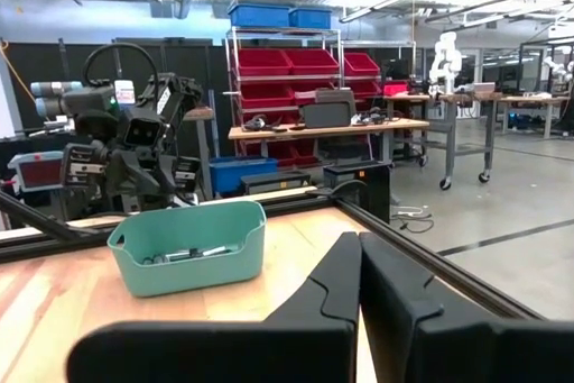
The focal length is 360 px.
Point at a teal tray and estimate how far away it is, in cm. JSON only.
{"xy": [211, 226], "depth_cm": 58.5}
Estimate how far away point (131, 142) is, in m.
0.508
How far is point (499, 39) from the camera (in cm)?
557.9
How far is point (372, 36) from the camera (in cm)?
516.7
